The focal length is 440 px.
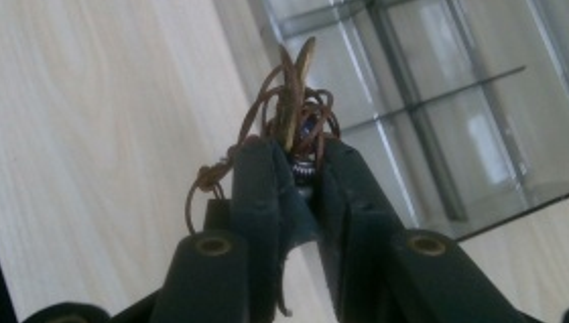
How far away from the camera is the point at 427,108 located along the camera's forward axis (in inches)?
9.42

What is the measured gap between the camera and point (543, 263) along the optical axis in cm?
24.9

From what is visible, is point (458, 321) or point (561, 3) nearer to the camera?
point (458, 321)

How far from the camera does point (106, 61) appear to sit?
0.217m

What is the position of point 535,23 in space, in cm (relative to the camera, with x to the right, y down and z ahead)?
(14.1, -7.8, 25.7)

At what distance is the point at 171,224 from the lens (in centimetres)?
21.6

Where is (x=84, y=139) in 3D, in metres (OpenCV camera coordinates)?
(-0.099, -0.011, 0.212)

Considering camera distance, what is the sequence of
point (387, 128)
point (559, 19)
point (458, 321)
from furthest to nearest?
point (559, 19)
point (387, 128)
point (458, 321)

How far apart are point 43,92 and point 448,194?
21.4 centimetres

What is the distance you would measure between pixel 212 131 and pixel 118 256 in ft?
0.251

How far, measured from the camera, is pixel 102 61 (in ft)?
0.712

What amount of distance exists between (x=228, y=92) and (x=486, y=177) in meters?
0.145

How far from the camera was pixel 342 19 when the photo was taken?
236mm

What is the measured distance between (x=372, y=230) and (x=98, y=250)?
6.78 inches

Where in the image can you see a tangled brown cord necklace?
(285,108)

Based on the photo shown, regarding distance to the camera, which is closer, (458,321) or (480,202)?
(458,321)

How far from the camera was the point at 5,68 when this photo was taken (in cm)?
20.9

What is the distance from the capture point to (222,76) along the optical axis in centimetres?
22.6
